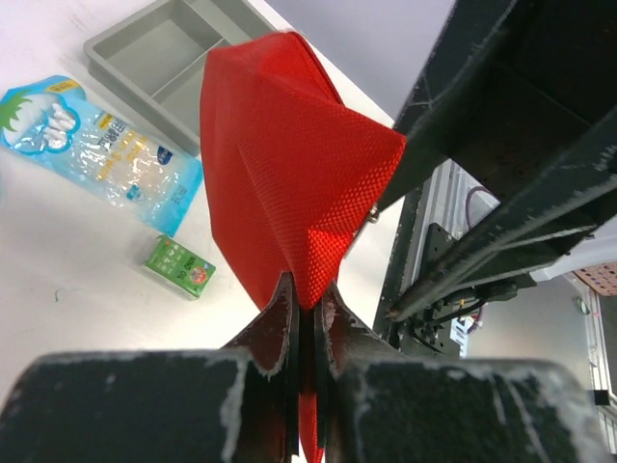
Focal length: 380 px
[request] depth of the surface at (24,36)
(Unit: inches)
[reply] 13.7 in
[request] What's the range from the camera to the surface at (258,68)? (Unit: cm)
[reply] 11.9 cm
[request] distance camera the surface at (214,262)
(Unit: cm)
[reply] 37.7 cm
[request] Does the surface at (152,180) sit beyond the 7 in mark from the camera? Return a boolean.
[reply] True
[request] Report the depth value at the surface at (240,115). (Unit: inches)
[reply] 4.7 in
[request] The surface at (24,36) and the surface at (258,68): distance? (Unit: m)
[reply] 0.363 m
